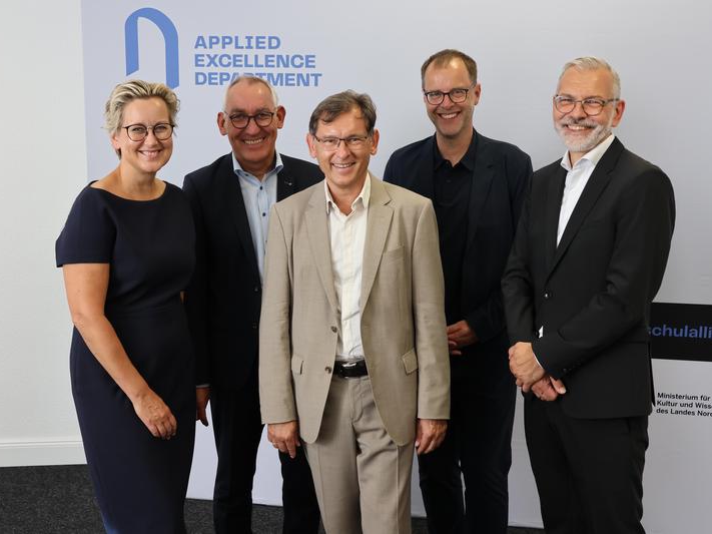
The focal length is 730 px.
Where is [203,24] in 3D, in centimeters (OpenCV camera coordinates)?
(-77, -123, 371)

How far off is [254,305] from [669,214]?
147cm

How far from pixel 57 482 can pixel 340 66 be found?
283 centimetres

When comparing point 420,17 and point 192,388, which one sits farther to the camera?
point 420,17

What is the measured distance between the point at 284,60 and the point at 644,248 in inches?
84.8

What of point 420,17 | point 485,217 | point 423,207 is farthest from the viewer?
point 420,17

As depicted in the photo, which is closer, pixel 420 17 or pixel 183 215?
pixel 183 215

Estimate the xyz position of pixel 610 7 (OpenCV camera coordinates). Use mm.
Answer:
(1152, -1175, 3297)

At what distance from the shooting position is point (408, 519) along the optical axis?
2.37 m

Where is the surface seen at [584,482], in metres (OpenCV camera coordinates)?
(0.73, 0.69, 2.34)

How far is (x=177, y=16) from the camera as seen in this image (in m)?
3.71

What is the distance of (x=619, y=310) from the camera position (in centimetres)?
219

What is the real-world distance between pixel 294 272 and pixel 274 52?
1754 millimetres

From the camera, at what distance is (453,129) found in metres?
2.79

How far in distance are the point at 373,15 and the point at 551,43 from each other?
2.82 feet

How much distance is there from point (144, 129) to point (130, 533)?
50.9 inches

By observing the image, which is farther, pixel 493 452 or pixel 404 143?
pixel 404 143

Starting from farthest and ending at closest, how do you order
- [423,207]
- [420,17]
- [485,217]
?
[420,17]
[485,217]
[423,207]

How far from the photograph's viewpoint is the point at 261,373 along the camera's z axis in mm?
2361

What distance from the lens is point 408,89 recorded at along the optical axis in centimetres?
356

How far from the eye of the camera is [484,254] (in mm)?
2826

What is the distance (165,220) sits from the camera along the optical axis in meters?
2.38

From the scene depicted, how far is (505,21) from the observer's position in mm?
3412
